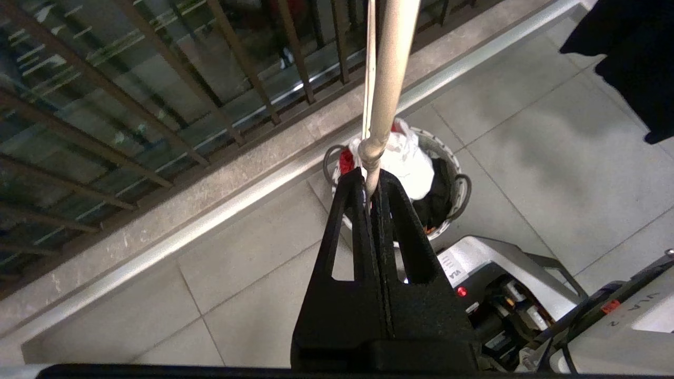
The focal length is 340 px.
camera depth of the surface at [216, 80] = 33 in
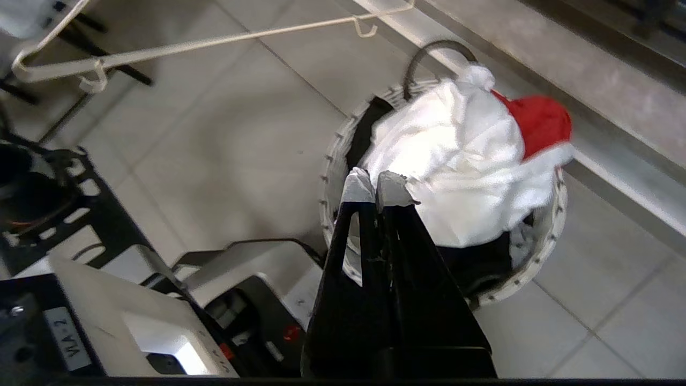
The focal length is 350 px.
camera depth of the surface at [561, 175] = 19 in
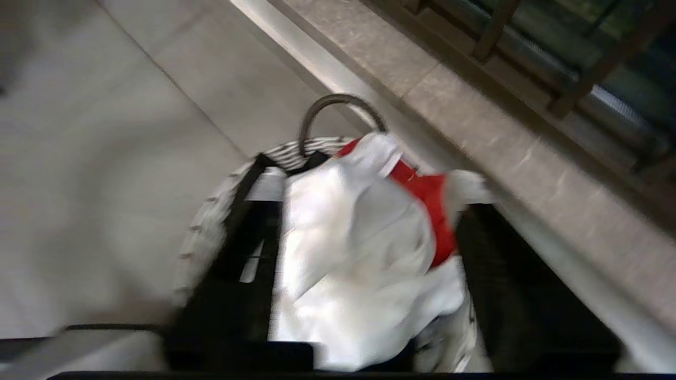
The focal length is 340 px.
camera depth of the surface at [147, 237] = 31 in
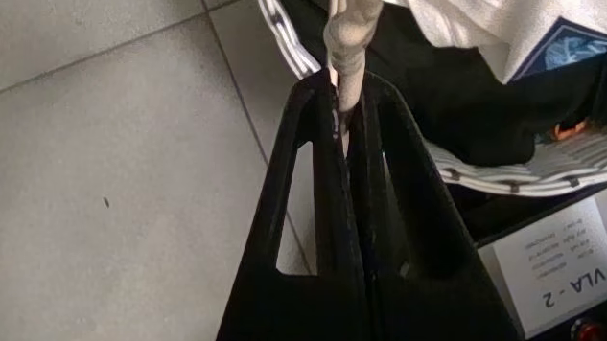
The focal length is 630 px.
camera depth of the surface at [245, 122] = 29 in
